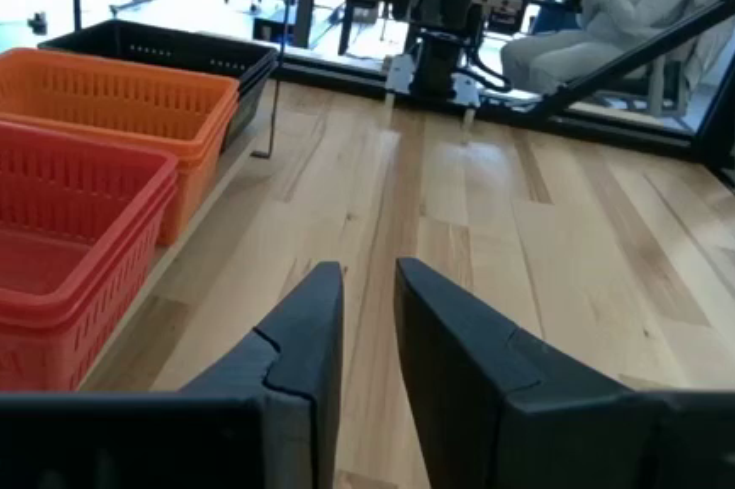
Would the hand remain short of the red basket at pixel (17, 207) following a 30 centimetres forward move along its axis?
nope
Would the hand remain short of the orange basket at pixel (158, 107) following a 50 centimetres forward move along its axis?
nope
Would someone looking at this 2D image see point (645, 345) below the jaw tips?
yep
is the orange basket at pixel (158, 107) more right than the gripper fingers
nope
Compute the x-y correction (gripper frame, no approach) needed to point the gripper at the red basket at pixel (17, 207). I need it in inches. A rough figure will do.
left by 7 / down by 2
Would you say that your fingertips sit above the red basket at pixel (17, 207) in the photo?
nope
